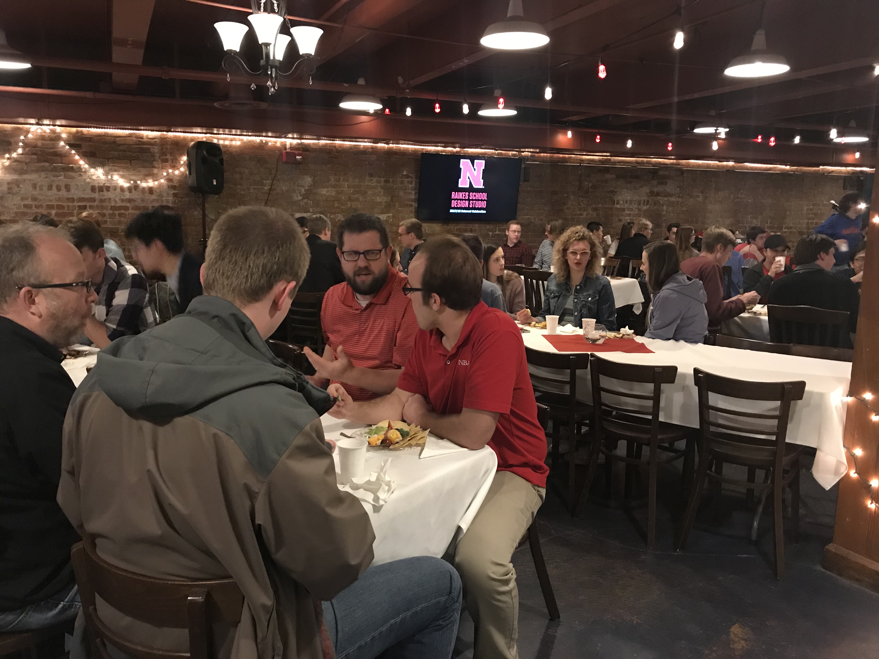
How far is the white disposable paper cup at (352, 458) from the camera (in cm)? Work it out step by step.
Edges: (345, 438), (345, 483)
True size ≈ 12.8 cm
Apparent size = 483 - 438 = 45 px
Focal length ≈ 650 px
Distance from the camera = focal length × true size / apparent size = 650 × 12.8 / 45 = 184.9 cm
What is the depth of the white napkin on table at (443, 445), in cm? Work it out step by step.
Edges: (429, 433), (467, 449)
True size ≈ 13.4 cm
Apparent size = √((467 - 429)² + (449 - 433)²) = 41 px
Distance from the camera = focal length × true size / apparent size = 650 × 13.4 / 41 = 212.4 cm
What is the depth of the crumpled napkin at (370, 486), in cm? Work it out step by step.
Edges: (338, 487), (391, 459)
True size ≈ 16.2 cm
Apparent size = √((391 - 338)² + (487 - 459)²) = 60 px
Distance from the camera = focal length × true size / apparent size = 650 × 16.2 / 60 = 175.5 cm
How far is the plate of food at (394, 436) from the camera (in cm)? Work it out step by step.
Edges: (360, 433), (427, 436)
True size ≈ 21.3 cm
Apparent size = √((427 - 360)² + (436 - 433)²) = 67 px
Distance from the camera = focal length × true size / apparent size = 650 × 21.3 / 67 = 206.6 cm
